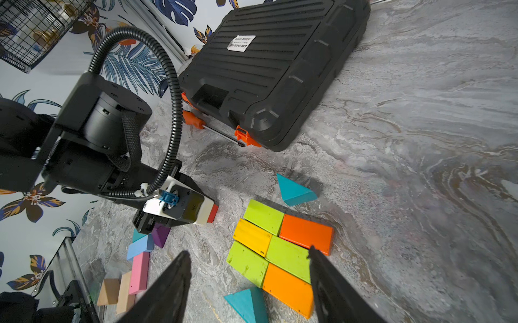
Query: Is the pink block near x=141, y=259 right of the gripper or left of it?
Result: Left
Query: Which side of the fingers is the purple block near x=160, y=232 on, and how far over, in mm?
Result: Left 176 millimetres
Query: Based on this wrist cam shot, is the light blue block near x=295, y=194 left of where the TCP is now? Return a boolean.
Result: False
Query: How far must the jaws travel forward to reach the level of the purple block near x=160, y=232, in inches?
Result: 7.4 inches
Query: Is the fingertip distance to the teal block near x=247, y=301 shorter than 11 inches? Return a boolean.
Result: True
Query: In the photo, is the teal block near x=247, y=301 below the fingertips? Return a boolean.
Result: True
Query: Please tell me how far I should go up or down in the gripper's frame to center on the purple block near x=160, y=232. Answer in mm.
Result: Down 189 millimetres
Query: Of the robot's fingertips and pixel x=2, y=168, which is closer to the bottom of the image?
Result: The robot's fingertips
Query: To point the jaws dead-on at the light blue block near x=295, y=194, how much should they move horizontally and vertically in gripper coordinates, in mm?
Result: Right 56 millimetres, then down 55 millimetres
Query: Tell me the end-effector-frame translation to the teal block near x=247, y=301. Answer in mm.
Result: Left 5 millimetres, then down 145 millimetres, then forward 56 millimetres
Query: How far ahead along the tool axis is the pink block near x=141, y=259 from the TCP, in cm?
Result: 16.4 centimetres
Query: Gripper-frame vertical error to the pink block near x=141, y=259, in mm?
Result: Down 230 millimetres
